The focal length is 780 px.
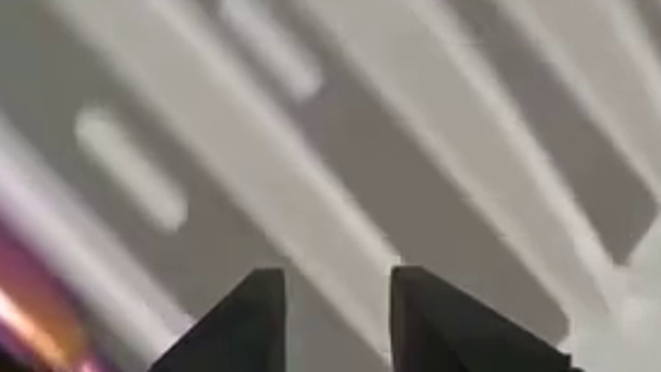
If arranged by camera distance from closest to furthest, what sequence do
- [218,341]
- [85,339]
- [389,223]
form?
1. [218,341]
2. [85,339]
3. [389,223]

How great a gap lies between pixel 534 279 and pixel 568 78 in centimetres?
7.6

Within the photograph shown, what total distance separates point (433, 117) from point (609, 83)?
0.256 feet

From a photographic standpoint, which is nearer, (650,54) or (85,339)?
(85,339)

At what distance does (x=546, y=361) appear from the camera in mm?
79

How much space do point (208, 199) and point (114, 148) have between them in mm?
33

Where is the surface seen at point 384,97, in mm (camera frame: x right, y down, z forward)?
(18, -30, 268)

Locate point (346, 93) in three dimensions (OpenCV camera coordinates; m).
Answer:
(0.005, -0.031, 0.263)

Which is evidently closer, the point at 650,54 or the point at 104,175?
the point at 104,175

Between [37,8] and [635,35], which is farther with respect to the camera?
[635,35]

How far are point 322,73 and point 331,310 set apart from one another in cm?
7.8

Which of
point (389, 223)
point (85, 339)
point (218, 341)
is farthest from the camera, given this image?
point (389, 223)

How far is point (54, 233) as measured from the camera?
0.726ft

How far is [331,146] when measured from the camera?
0.260 m

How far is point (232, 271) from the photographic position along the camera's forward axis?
242mm

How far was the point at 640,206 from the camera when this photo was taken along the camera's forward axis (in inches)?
11.97

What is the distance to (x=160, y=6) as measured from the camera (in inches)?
9.48

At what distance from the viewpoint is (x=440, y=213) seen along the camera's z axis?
273 millimetres

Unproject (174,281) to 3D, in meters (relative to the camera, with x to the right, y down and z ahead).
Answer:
(-0.048, 0.029, 0.235)

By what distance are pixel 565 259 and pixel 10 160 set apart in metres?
0.192

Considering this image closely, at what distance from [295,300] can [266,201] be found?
1.29 inches

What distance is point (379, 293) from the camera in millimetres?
261

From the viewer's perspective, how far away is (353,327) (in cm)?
25.7
